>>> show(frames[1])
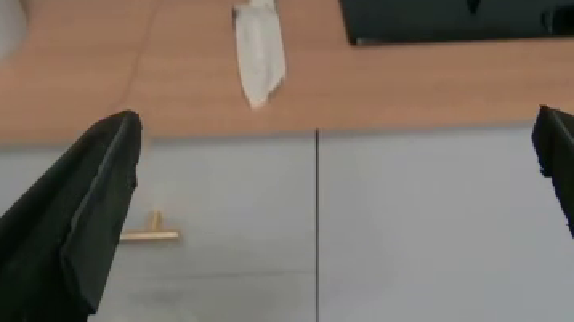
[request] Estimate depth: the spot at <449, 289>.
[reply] 638 mm.
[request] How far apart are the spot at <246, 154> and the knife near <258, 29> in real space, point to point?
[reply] 119 mm.
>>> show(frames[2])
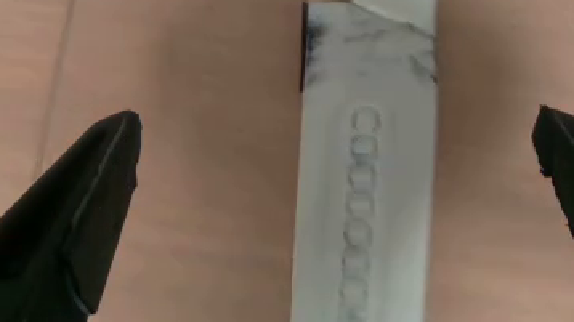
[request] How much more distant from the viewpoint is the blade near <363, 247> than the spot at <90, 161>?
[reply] 74 mm.
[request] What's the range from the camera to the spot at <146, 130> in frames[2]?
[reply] 202 mm.
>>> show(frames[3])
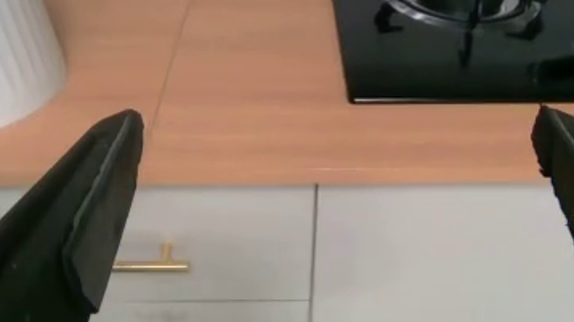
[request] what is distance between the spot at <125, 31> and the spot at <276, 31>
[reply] 183 mm.
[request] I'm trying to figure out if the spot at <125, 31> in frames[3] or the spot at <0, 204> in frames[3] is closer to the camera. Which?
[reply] The spot at <0, 204> in frames[3].
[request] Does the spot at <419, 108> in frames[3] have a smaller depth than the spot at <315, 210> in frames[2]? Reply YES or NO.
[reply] NO.
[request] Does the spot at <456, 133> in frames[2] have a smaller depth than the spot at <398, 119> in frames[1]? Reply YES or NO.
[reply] YES.
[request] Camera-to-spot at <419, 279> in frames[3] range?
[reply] 623 mm.
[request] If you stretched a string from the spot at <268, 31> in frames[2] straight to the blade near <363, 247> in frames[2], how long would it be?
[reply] 90 mm.
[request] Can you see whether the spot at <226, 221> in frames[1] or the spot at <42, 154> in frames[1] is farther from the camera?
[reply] The spot at <226, 221> in frames[1].
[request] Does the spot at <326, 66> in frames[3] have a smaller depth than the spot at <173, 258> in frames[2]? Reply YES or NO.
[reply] NO.
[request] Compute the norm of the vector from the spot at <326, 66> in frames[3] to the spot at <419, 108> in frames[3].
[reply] 116 mm.
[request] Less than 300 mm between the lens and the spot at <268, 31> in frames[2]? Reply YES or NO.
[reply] YES.
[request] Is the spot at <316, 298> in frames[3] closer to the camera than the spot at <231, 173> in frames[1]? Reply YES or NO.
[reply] NO.
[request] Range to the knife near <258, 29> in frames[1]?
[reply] 479 mm.
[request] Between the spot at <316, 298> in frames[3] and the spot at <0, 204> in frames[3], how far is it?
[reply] 363 mm.
